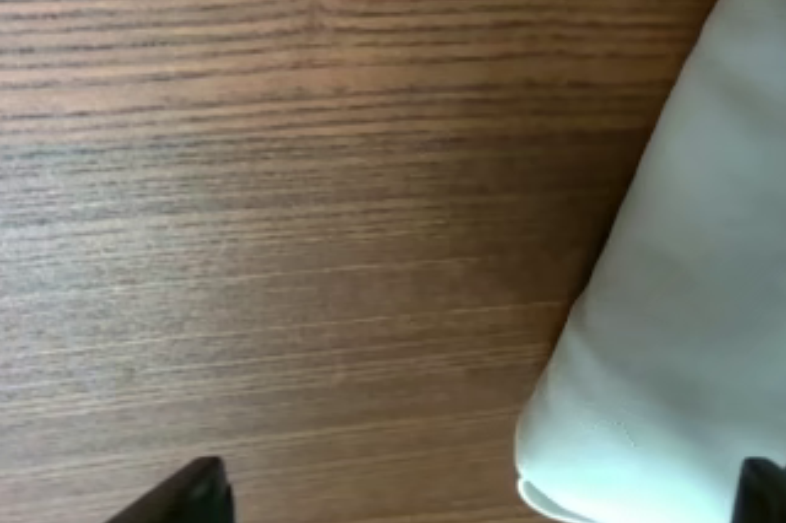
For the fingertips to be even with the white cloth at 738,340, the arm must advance 5.7 cm.
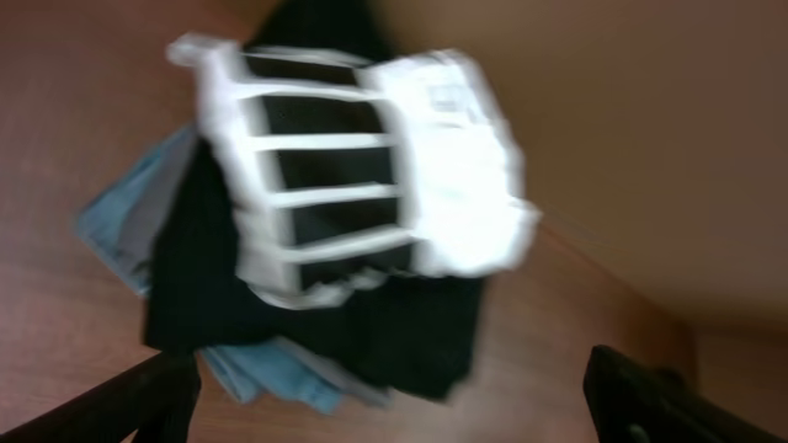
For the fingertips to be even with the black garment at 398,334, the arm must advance 14.3 cm.
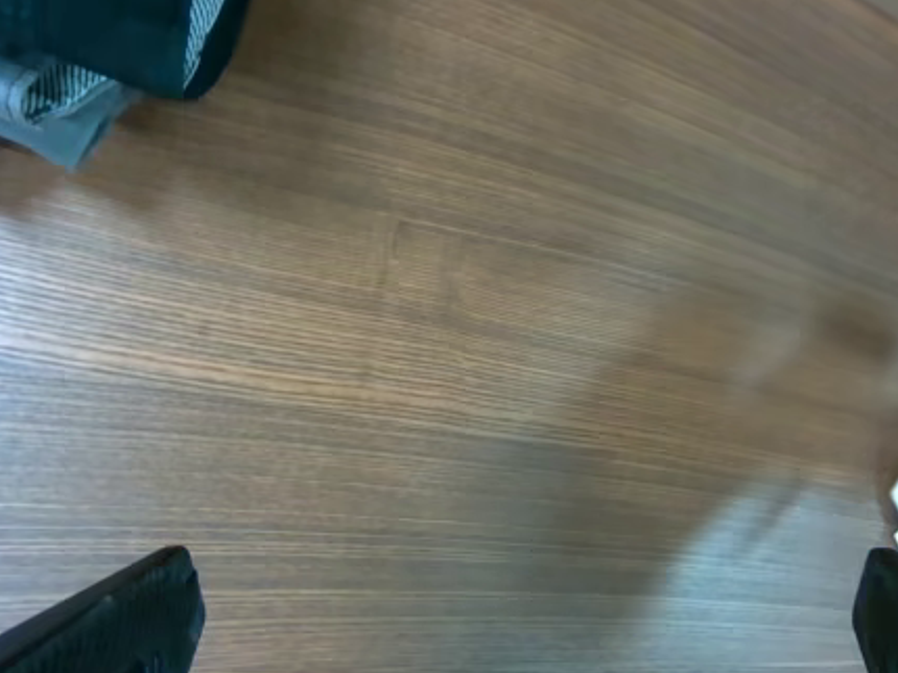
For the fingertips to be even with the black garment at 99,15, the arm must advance 14.0 cm.
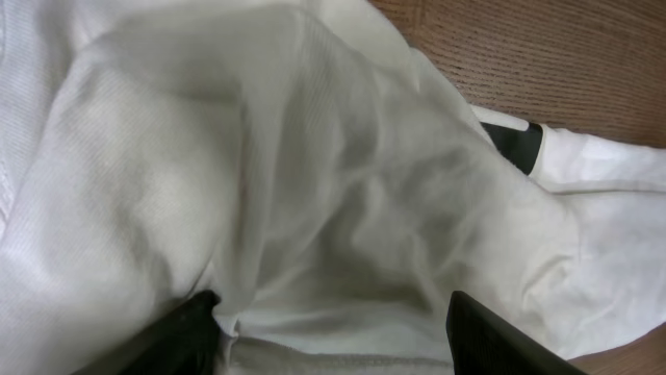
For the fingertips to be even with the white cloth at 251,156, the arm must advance 1.7 cm.
